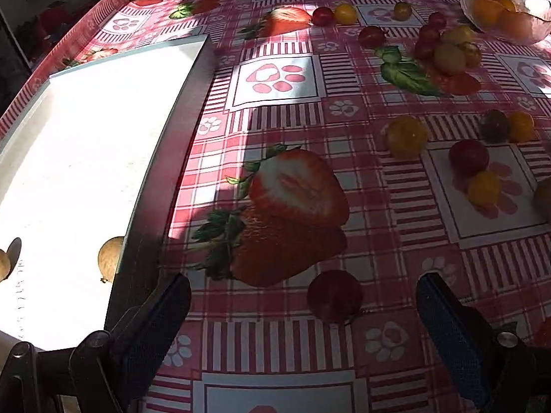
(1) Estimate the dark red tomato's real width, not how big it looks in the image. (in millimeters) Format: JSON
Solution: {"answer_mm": 23}
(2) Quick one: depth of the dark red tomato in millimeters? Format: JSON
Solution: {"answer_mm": 115}
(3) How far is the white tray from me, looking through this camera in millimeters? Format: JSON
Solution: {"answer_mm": 176}
